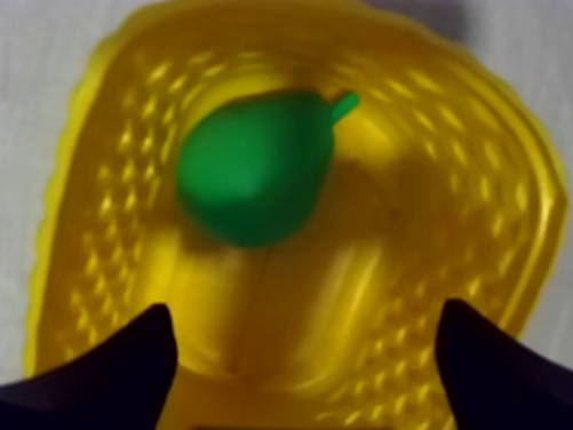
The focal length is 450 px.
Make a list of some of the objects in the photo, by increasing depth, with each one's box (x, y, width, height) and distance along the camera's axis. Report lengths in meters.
green toy pear: [176, 91, 182, 157], 0.190 m
yellow plastic basket: [25, 0, 542, 429], 0.223 m

